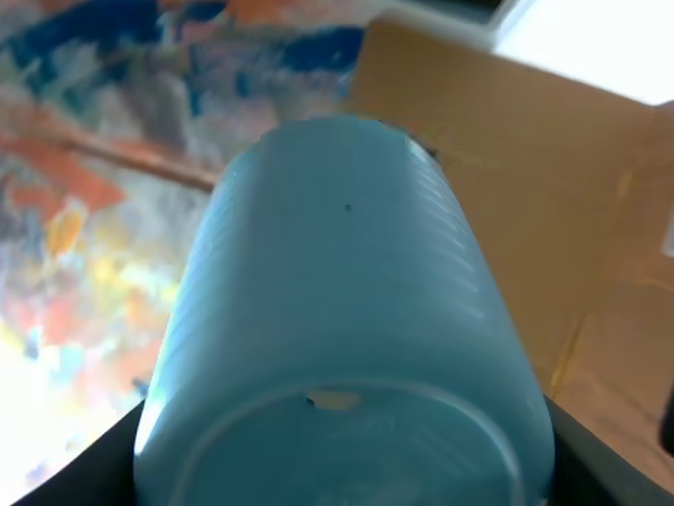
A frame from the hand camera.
<question>Next: the light-blue cup at [342, 307] or pixel [160, 345], which is closer to the camera? Answer in a sentence.</question>
<answer>The light-blue cup at [342, 307] is closest.</answer>
<question>Which is farther out, pixel [649, 59] or pixel [110, 300]? Answer in a sentence.</question>
<answer>Pixel [110, 300] is more distant.</answer>
<question>What is the depth value of pixel [116, 166]? Tell me briefly.</question>
<answer>About 41.3 inches.</answer>
<question>How far are pixel [110, 300] and pixel [116, 166] from each other? Tell me briefly.</question>
<answer>Somewhere around 11.4 inches.</answer>
<question>How far into the scene is pixel [151, 155], counting from the camera? Tell me briefly.</question>
<answer>Roughly 41.0 inches.</answer>
